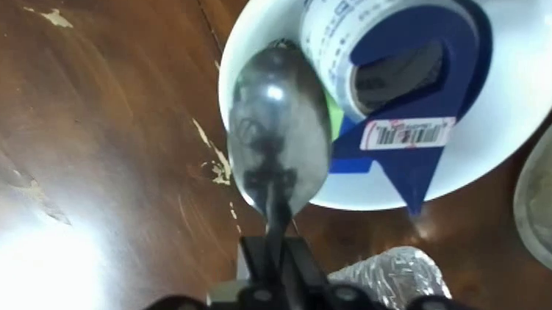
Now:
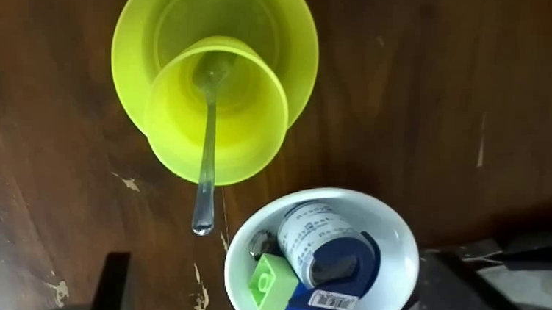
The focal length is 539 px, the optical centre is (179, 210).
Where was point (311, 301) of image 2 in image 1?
[365, 143]
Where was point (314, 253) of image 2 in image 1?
[351, 54]
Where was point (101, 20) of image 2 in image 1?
out of view
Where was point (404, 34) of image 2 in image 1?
out of view
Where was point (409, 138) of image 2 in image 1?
out of view
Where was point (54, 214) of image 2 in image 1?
out of view
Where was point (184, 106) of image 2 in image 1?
out of view
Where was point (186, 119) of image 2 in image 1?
out of view
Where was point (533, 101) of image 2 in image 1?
out of view
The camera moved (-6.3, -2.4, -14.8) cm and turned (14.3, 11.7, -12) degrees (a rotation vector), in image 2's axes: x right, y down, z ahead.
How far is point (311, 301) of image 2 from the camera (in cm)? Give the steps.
Same point in image 1: (365, 143)
Lens distortion: small
Corrected for the turn = (365, 143) rotated by (-14.3, -11.7, 12) degrees = (245, 305)
Parallax in x = 245 - 311 = -66 px
Pixels from centre = 245 - 179 = 66 px
Depth = (focal length * move right - pixels from centre * move ahead) / parallax = (539 * (-6.3) - 66 * (-14.8)) / (-66) = (-3395.7 - (-976.8)) / (-66) = -2418.9 / (-66) = 36.6 cm
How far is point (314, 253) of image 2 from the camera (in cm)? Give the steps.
Same point in image 1: (351, 54)
Lens distortion: small
Corrected for the turn = (351, 54) rotated by (-14.3, -11.7, 12) degrees = (245, 221)
Parallax in x = 245 - 314 = -69 px
Pixels from centre = 245 - 179 = 66 px
Depth = (focal length * move right - pixels from centre * move ahead) / parallax = (539 * (-6.3) - 66 * (-14.8)) / (-69) = (-3395.7 - (-976.8)) / (-69) = -2418.9 / (-69) = 35.1 cm
